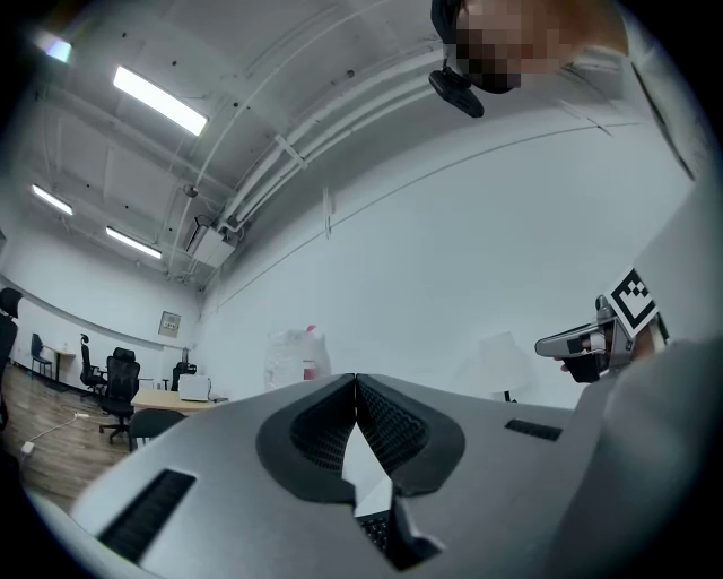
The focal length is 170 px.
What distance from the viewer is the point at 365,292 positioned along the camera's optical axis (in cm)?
95.1

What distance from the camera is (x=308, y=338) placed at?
0.929 metres

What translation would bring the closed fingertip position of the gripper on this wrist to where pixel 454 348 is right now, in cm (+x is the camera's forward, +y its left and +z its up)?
(51.1, -37.4, -18.9)

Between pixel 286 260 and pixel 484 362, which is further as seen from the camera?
pixel 286 260

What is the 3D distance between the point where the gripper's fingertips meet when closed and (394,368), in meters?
0.700

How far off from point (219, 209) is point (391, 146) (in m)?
2.509

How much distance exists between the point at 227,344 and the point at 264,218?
192.6 cm

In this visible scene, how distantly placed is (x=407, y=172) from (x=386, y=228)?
1.681ft

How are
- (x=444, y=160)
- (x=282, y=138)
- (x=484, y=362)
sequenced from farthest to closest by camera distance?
1. (x=282, y=138)
2. (x=444, y=160)
3. (x=484, y=362)

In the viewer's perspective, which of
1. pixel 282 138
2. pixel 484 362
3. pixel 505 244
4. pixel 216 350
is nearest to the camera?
pixel 484 362

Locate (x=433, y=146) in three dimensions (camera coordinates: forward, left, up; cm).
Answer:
(109.3, -59.4, 117.3)

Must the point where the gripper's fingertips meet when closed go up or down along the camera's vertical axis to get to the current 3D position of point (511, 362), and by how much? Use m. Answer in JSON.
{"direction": "down", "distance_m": 0.166}

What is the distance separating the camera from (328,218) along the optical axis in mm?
1374

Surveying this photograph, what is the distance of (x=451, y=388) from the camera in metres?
0.573

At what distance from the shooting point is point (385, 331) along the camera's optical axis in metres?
0.809

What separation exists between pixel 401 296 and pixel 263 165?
1.692 meters

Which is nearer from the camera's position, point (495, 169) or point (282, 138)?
point (495, 169)

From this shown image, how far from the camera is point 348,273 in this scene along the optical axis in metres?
1.066

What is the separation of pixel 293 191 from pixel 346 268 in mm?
1834

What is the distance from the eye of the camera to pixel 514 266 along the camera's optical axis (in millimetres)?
579

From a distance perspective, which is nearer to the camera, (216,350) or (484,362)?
(484,362)

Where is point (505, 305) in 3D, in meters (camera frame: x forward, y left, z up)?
(0.563, -0.582, -0.067)

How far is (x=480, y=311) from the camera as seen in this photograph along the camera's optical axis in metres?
0.613

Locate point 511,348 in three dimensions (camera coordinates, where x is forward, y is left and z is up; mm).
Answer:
(405, -459, -182)

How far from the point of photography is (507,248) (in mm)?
614

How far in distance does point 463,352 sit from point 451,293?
255 millimetres

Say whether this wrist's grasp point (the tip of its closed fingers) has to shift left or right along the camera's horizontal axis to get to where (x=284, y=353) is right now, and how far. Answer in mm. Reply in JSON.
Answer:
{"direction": "left", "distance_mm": 390}
